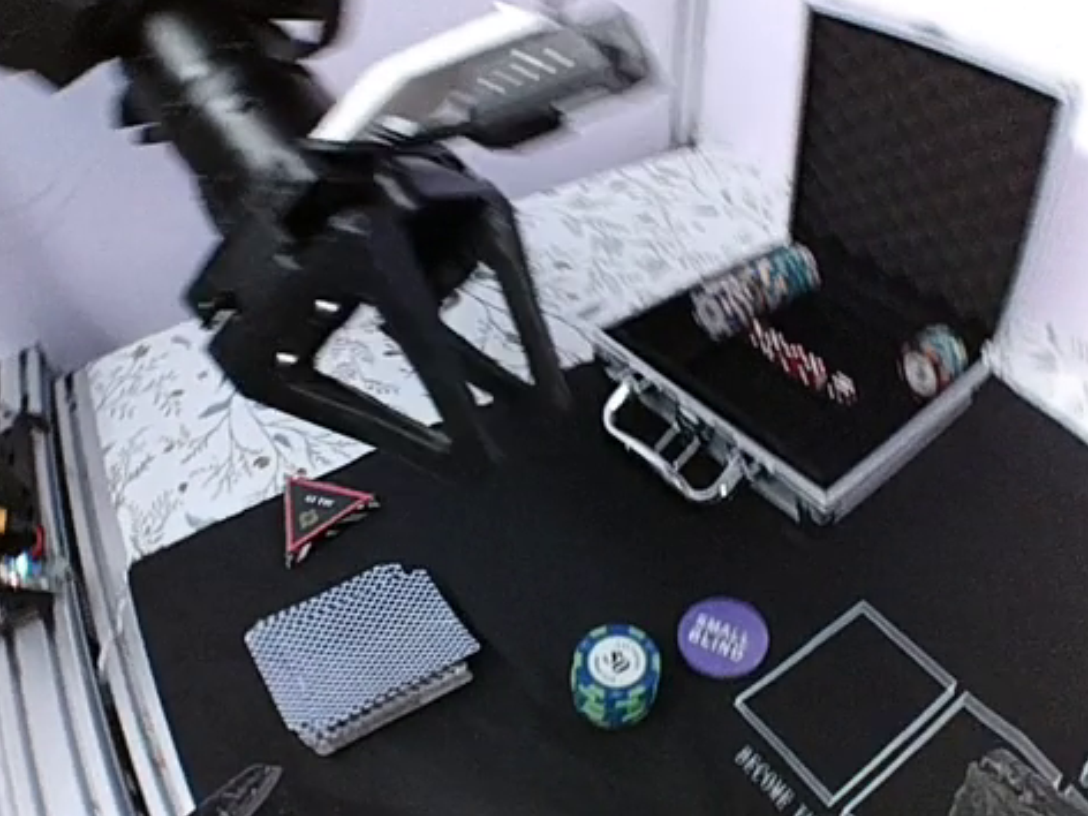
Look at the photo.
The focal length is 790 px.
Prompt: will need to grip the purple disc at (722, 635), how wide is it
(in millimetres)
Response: The purple disc at (722, 635) measures 47 mm across.

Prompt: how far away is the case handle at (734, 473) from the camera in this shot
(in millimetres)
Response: Relative to the camera, the case handle at (734, 473) sits at a depth of 455 mm.

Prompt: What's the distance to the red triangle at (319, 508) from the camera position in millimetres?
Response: From the look of it, the red triangle at (319, 508) is 436 mm from the camera.

